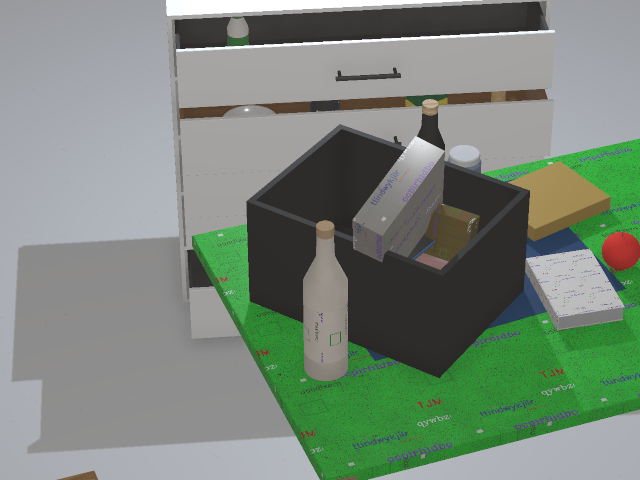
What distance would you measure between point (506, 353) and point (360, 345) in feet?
0.841

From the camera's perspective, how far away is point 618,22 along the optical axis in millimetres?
6243

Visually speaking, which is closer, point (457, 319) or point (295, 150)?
point (457, 319)

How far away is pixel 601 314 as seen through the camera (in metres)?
3.638

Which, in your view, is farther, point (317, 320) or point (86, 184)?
point (86, 184)

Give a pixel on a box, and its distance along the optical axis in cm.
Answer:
(402,203), 342.3 cm

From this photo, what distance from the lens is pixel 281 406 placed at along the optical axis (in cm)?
349.9

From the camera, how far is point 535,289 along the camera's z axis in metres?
3.725

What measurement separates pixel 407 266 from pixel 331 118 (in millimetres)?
1245

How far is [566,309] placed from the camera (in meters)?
3.632

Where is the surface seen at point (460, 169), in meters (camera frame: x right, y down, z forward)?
(0.251, -0.126, 3.655)

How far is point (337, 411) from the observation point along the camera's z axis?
3457 mm

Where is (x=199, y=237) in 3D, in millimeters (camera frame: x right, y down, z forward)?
(-228, -5, 3870)

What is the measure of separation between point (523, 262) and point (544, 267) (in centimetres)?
6.8

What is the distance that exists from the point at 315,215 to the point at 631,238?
0.582 m

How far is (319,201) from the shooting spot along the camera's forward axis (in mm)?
3785

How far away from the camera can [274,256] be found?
142.05 inches
